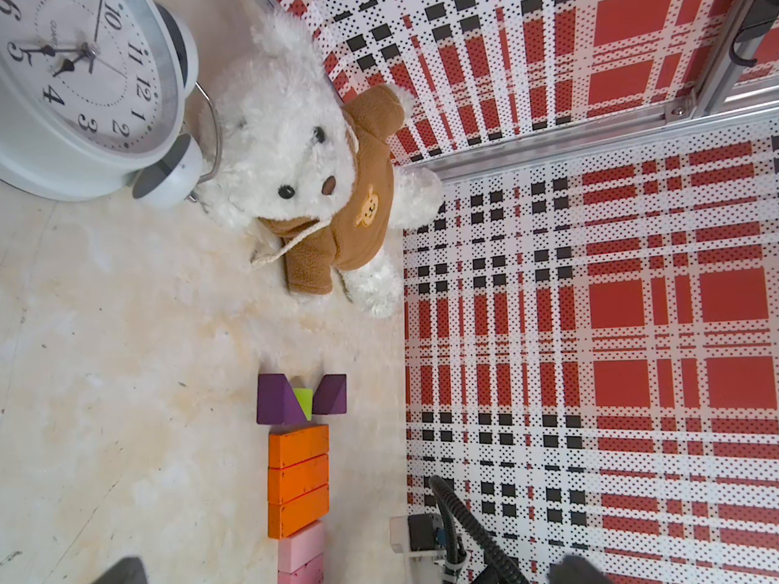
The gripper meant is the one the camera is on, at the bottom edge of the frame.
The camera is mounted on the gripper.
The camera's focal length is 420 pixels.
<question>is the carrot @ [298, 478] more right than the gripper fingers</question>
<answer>No</answer>
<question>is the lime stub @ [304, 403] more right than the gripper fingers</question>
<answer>No</answer>
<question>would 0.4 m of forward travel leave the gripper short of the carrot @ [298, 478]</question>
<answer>No</answer>
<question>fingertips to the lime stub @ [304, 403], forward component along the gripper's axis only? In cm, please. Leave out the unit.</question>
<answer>27.9</answer>
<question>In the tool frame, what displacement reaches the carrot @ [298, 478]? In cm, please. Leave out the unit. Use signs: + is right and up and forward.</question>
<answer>(-4.6, -19.6, 23.7)</answer>
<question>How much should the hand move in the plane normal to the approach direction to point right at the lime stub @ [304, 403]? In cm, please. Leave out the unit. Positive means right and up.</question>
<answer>(-4.2, -14.5)</answer>
